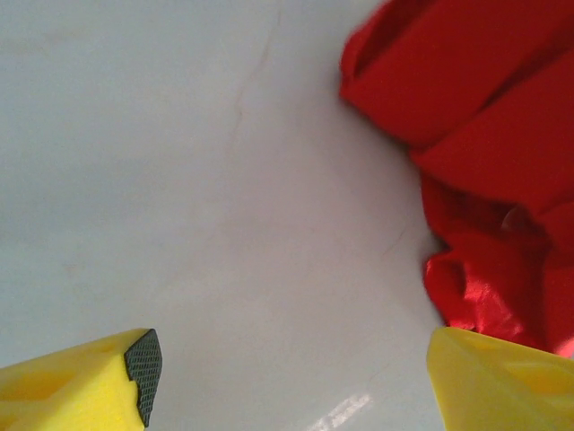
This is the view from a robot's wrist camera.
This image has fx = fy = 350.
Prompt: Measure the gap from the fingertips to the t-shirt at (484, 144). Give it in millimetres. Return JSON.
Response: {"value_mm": 201}

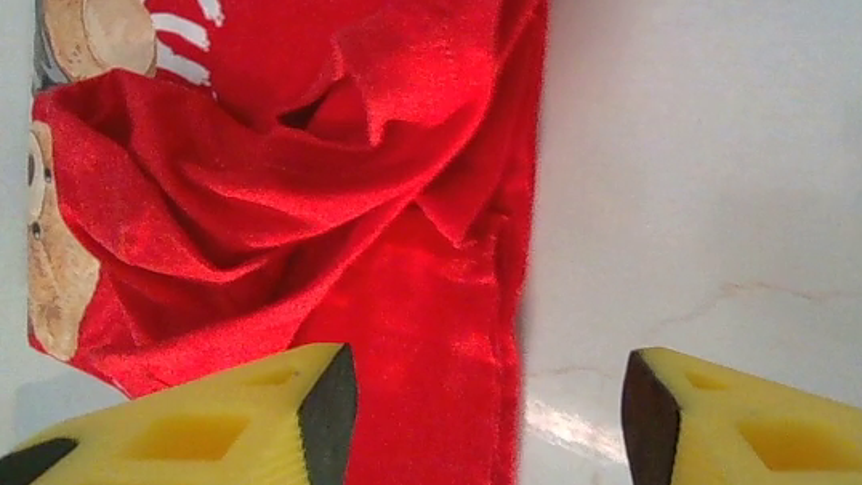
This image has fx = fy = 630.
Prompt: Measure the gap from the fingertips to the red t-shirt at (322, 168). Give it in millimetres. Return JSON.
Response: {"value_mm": 122}

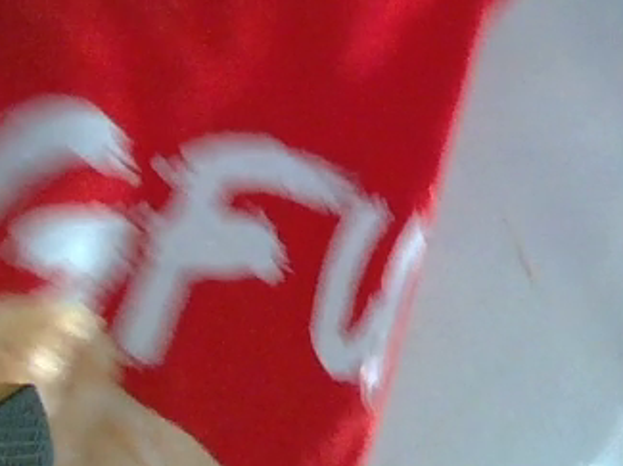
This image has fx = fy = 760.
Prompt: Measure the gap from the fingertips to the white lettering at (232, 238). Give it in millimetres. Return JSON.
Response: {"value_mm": 113}

